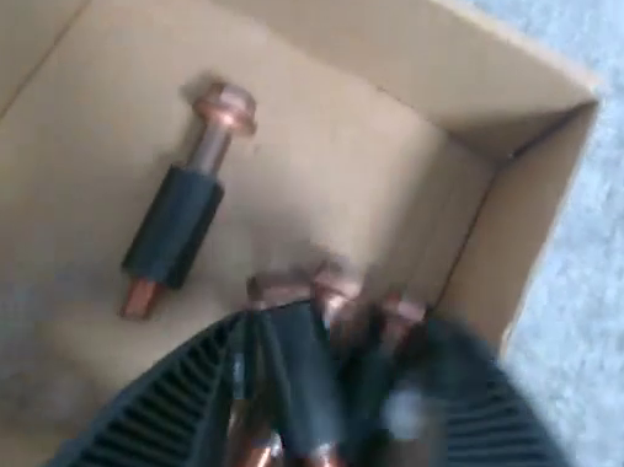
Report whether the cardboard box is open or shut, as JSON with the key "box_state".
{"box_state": "open"}
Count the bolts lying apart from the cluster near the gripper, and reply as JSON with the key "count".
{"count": 1}
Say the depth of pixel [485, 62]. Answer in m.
0.148 meters
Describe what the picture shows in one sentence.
A gripper with dark ridged fingers reaches into a cardboard box towards a cluster of copper-coloured bolts with black sleeves, while another such bolt lies apart from them.
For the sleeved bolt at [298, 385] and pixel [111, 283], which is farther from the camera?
Pixel [111, 283]
